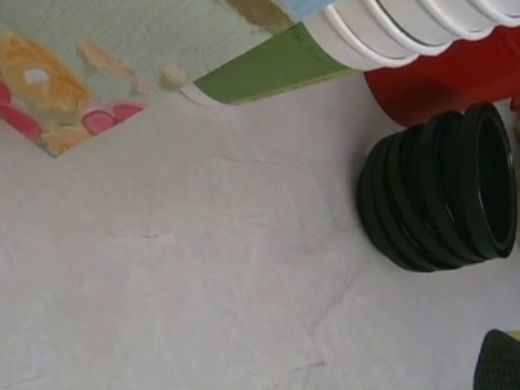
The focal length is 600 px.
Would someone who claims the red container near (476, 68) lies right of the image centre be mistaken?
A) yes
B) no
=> B
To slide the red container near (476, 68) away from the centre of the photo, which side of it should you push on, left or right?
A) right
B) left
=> B
